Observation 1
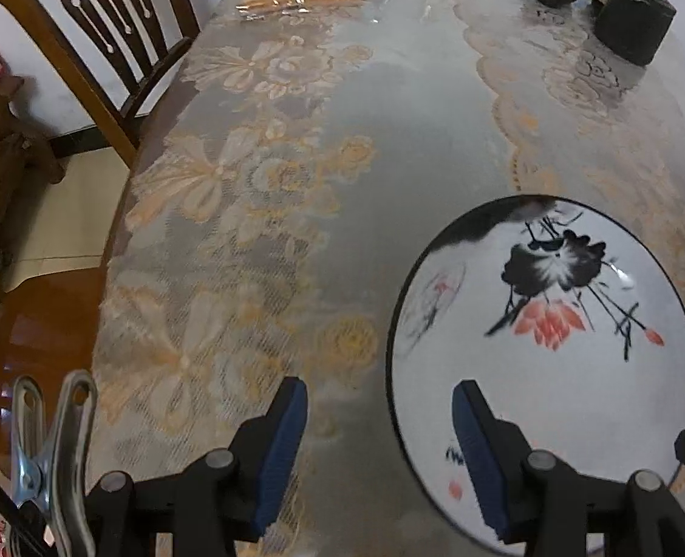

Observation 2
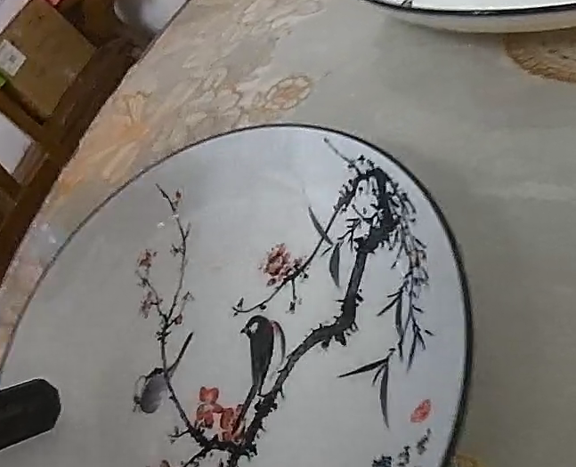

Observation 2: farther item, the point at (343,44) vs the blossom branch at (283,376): the point at (343,44)
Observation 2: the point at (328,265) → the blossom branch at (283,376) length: 3.8cm
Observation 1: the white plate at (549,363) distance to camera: 16.5cm
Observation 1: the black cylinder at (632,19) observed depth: 25.8cm
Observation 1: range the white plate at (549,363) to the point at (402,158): 14.9cm
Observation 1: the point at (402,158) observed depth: 22.2cm
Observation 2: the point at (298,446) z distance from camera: 14.3cm
